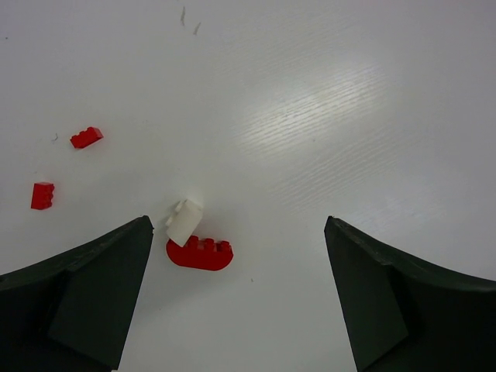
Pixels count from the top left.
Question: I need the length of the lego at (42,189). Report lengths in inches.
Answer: 1 inch

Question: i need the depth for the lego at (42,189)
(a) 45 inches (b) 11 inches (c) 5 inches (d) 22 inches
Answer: (b) 11 inches

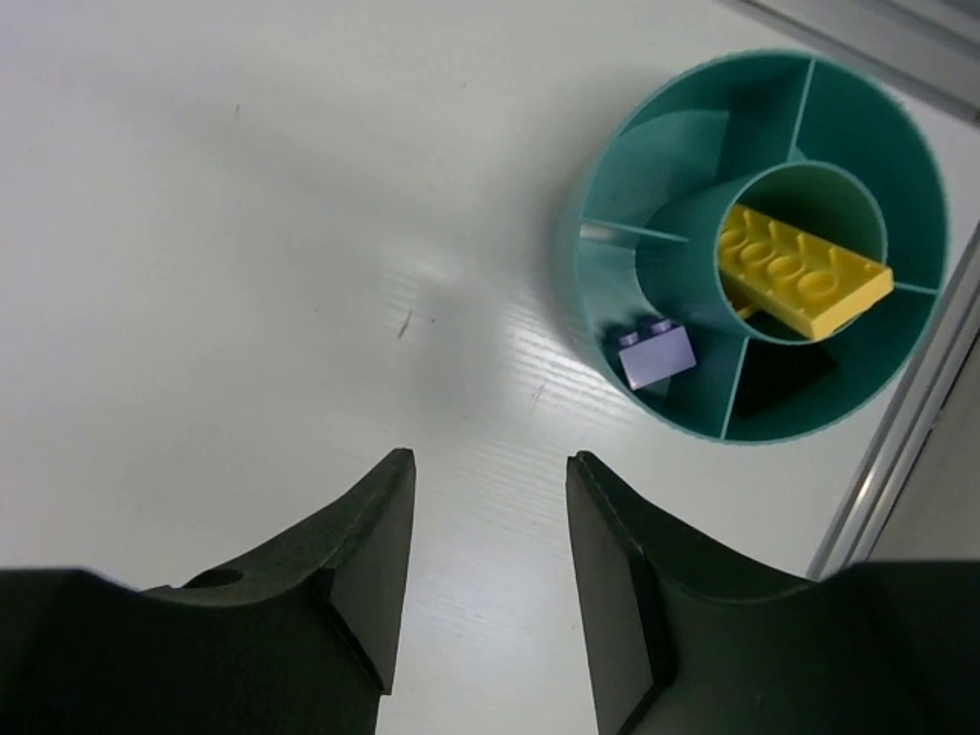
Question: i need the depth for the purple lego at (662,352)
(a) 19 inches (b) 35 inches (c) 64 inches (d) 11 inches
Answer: (d) 11 inches

